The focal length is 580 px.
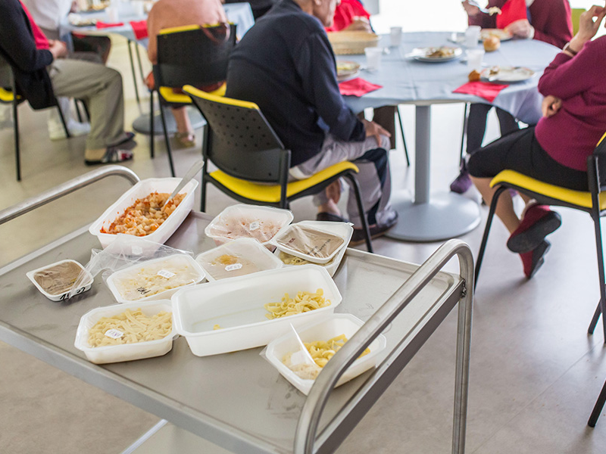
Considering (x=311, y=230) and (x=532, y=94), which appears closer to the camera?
(x=311, y=230)

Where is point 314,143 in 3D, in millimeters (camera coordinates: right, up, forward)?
(45, 320, 2208)

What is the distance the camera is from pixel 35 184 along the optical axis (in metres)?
3.60

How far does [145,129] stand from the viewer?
168 inches

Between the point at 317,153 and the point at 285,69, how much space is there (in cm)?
34

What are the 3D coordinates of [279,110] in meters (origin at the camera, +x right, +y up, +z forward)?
(-0.09, 0.43, 2.11)

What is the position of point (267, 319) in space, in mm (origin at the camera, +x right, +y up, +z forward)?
(-66, -170, 1059)

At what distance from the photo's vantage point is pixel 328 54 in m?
2.06

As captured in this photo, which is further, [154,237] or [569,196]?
[569,196]

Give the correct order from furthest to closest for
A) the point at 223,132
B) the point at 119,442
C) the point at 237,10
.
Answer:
the point at 237,10
the point at 223,132
the point at 119,442

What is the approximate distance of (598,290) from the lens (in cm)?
225

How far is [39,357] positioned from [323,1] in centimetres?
163

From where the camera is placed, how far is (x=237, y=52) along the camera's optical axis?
215 centimetres

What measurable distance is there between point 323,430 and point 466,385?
1.77 feet

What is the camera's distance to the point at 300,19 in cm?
203

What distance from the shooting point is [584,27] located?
199 cm

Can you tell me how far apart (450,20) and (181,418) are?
689cm

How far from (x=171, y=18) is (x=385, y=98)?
1682 mm

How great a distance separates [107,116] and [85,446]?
2.57 meters

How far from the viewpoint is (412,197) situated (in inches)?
119

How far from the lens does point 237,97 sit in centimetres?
216

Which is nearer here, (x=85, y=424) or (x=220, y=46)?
(x=85, y=424)

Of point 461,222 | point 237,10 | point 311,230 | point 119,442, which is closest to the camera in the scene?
point 311,230
